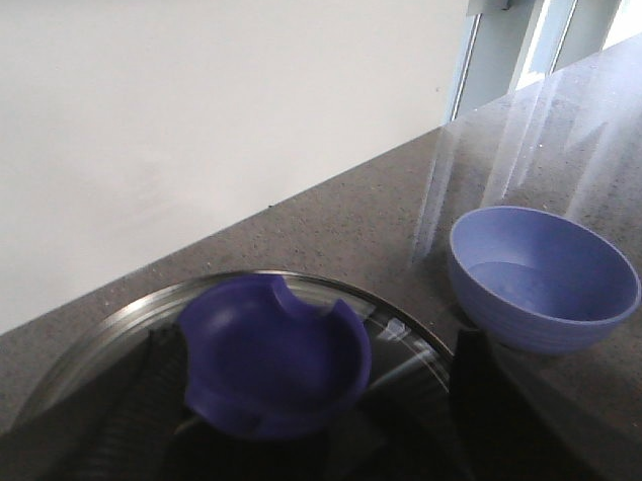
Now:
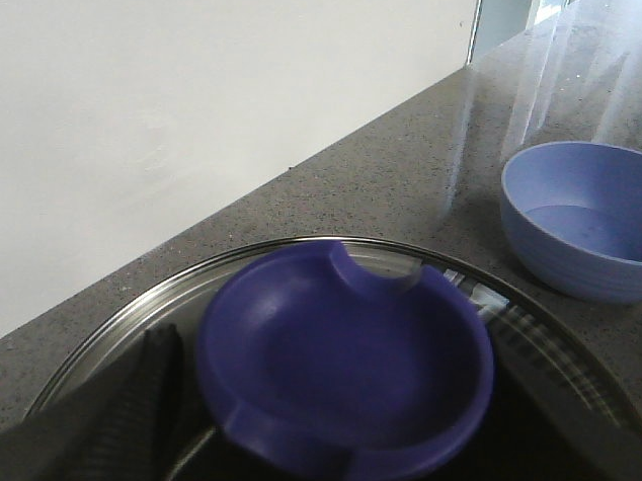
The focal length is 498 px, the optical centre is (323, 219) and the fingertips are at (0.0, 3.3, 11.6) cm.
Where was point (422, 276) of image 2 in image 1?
[335, 306]
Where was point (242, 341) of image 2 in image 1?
[201, 342]
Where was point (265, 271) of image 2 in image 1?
[222, 294]
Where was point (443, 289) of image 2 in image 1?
[348, 316]
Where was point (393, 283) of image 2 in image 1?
[315, 309]
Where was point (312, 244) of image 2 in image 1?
[260, 276]
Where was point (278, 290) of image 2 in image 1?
[231, 308]
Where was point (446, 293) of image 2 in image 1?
[349, 319]
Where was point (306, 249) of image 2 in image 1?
[255, 279]
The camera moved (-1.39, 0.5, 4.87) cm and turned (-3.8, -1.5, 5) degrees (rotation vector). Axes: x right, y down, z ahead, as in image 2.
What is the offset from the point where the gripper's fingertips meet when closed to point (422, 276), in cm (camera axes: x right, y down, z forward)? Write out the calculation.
In image 1: (335, 306)
Lens distortion: small
Without the rotation = (335, 306) rotated by (3.8, 1.5, -5) degrees = (354, 270)
Shift in x = 354 − 422 = -68 px
Pixels from centre = 354 − 323 = 31 px
Depth = (focal length × move right − pixels from centre × move ahead) / shift = (498 × (-1.39) − 31 × 4.87) / (-68) = (-692.22 − 150.97) / (-68) = -843.19 / (-68) = 12.4 cm
Right of the camera = (x − centre x) × depth / focal length = (422 − 323) × 12.4 / 498 = 2.5 cm
Down from the camera = (y − centre y) × depth / focal length = (276 − 219) × 12.4 / 498 = 1.4 cm
Offset = (right, down, depth) − fingertips = (2.5, 1.4, 12.4) − (0.0, 3.3, 11.6) = (2.5, -1.9, 0.8) cm
Is that point where the fingertips would close? maybe
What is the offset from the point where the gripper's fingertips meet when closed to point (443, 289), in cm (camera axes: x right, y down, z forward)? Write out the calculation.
In image 1: (348, 316)
Lens distortion: small
Without the rotation = (348, 316) rotated by (3.8, 1.5, -5) degrees = (368, 279)
Shift in x = 368 − 443 = -75 px
Pixels from centre = 368 − 323 = 45 px
Depth = (focal length × move right − pixels from centre × move ahead) / shift = (498 × (-1.39) − 45 × 4.87) / (-75) = (-692.22 − 219.15) / (-75) = -911.37 / (-75) = 12.2 cm
Right of the camera = (x − centre x) × depth / focal length = (443 − 323) × 12.2 / 498 = 2.9 cm
Down from the camera = (y − centre y) × depth / focal length = (289 − 219) × 12.2 / 498 = 1.7 cm
Offset = (right, down, depth) − fingertips = (2.9, 1.7, 12.2) − (0.0, 3.3, 11.6) = (2.9, -1.6, 0.6) cm
Is that point where the fingertips would close? maybe
